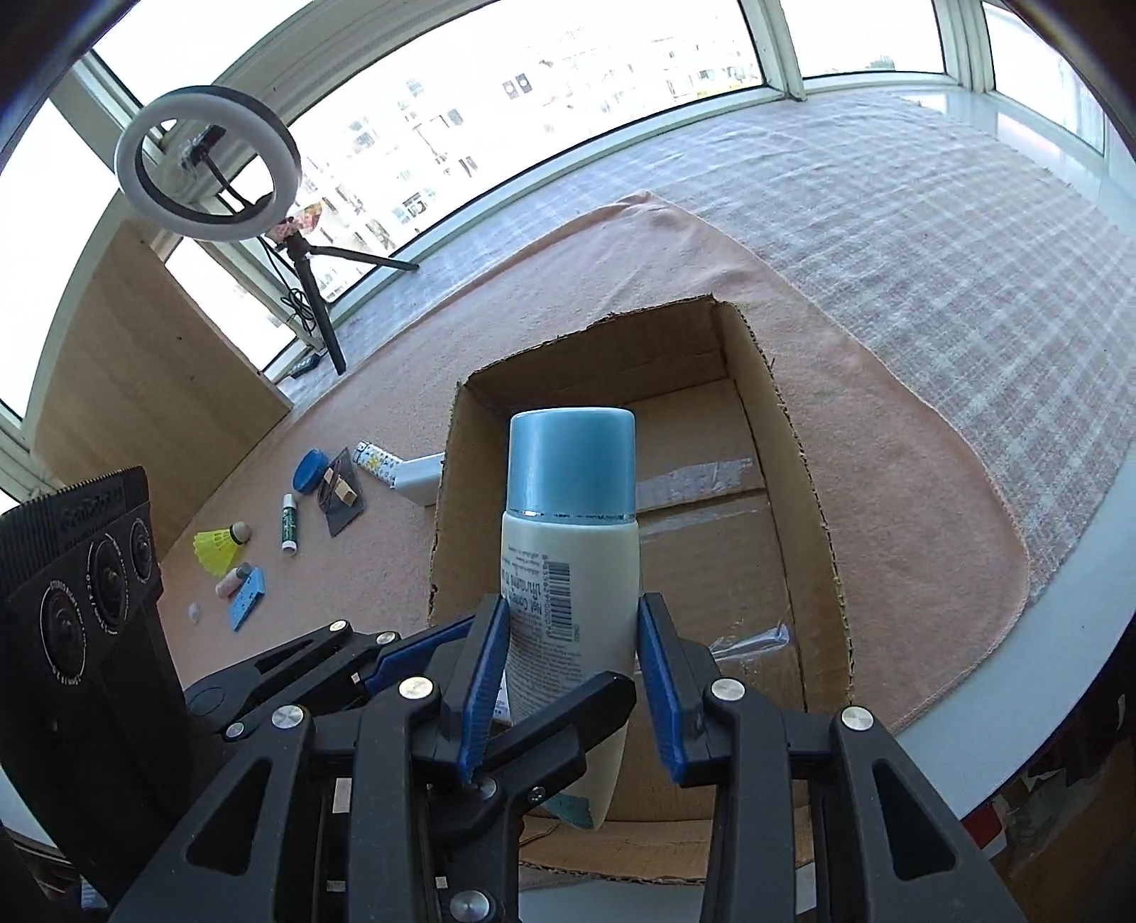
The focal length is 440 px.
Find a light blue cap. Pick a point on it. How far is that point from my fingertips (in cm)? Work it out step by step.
Where the fingertips would meet: pixel (573, 613), depth ≈ 12.9 cm
Light blue cap: pixel (569, 456), depth ≈ 10.9 cm
Ahead = object depth - fingertip depth = 10.9 - 12.9 = -2.0 cm
Right of the fingertips ≈ -0.1 cm
Down from the fingertips ≈ -4.6 cm
Total distance = sqrt(ahead^2 + right^2 + down^2) = sqrt((-2.0)^2 + (-0.1)^2 + (-4.6)^2) = 5.0 cm
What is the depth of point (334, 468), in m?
0.387
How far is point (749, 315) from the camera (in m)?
0.273
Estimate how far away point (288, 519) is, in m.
0.383
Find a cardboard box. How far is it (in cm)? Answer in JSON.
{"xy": [735, 549], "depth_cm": 21.0}
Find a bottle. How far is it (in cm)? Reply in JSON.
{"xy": [569, 530], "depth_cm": 10.8}
